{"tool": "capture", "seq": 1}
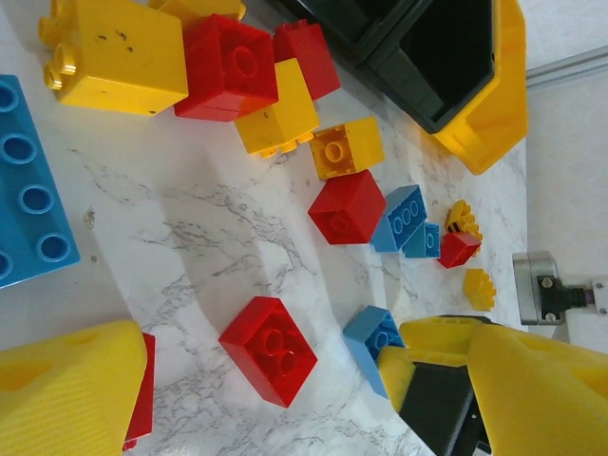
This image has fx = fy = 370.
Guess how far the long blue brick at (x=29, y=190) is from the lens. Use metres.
0.116 m
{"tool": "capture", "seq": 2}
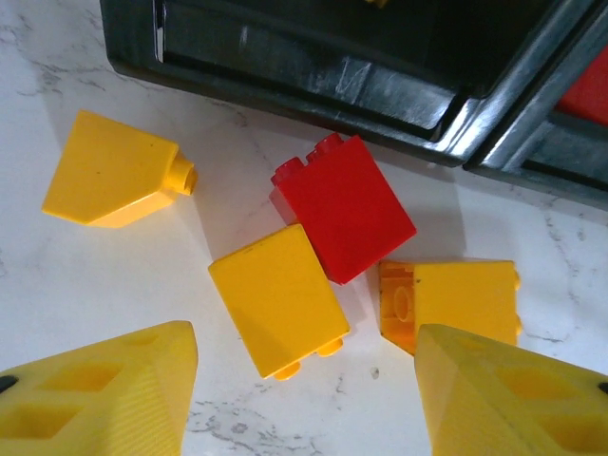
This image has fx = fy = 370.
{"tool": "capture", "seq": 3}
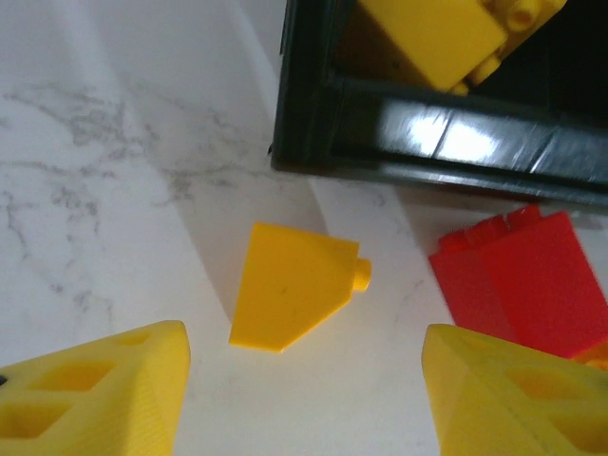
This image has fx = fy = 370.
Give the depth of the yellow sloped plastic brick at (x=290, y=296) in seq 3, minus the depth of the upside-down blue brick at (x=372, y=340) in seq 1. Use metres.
-0.166 m
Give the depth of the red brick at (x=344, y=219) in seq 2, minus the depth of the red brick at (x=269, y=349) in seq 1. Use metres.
-0.068 m
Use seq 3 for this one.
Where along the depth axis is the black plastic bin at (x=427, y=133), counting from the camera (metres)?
0.100 m
